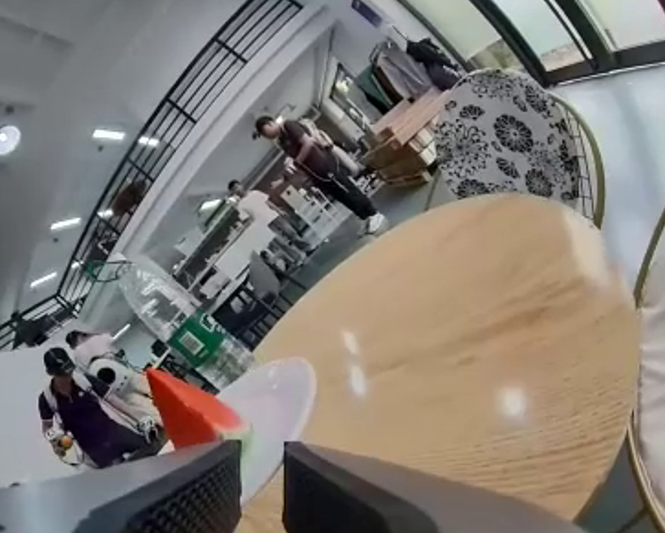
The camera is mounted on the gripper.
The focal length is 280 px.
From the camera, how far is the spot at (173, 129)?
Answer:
3.73 m
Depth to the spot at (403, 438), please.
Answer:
0.18 m
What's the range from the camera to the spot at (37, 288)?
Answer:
3.79 m
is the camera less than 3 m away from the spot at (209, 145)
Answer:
No
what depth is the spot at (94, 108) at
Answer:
3.08 m
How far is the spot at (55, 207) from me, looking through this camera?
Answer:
3.43 m
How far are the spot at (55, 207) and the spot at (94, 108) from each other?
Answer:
1.95 m
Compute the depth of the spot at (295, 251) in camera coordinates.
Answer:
4.23 m
